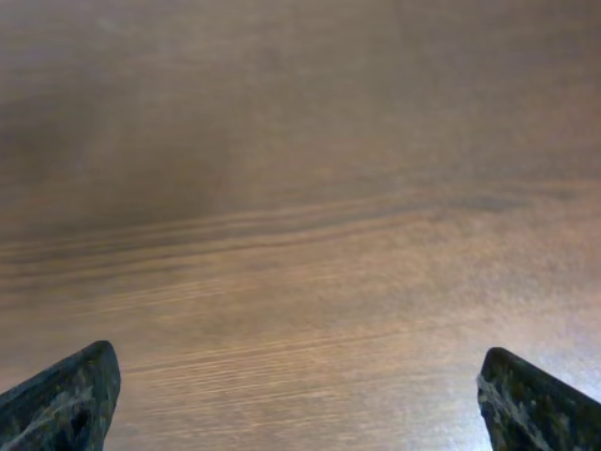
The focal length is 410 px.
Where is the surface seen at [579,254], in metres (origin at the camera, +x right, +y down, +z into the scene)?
(0.192, 0.020, 0.277)

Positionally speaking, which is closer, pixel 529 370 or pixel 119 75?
pixel 529 370

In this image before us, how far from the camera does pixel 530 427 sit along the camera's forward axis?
7.6 centimetres

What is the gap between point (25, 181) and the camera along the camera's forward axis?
0.326 m

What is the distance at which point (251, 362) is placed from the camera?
0.918 ft

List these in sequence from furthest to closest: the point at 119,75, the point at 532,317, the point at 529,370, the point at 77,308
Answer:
the point at 119,75 → the point at 77,308 → the point at 532,317 → the point at 529,370

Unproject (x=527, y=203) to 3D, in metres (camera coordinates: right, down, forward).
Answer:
(0.162, -0.016, 0.288)

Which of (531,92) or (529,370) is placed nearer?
(529,370)

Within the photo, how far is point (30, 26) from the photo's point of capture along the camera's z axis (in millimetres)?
361

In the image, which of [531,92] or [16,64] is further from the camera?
[16,64]

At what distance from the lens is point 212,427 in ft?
0.894

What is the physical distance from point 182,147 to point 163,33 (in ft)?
0.359

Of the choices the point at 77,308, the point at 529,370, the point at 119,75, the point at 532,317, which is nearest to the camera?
the point at 529,370

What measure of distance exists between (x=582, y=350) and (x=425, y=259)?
11.5cm

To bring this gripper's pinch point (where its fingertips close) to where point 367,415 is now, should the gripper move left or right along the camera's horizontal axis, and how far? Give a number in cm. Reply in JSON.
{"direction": "right", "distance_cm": 4.4}

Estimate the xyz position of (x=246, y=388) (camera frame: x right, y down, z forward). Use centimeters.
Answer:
(-3.7, 11.1, 27.6)

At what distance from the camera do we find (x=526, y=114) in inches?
11.92

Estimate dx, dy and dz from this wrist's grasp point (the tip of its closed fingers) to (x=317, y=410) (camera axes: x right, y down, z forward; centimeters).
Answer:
(1.1, 8.8, 17.4)

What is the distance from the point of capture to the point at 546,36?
1.036 feet

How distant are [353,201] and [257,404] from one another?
156 mm

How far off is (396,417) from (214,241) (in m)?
0.174

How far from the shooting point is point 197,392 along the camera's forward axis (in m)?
0.278

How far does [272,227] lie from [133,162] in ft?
0.410

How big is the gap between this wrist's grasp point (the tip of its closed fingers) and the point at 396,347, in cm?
19.6

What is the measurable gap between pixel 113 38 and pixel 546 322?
407 millimetres

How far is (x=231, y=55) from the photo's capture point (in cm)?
33.6

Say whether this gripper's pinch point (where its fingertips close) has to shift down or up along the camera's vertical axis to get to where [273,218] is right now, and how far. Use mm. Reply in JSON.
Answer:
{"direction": "up", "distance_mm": 40}
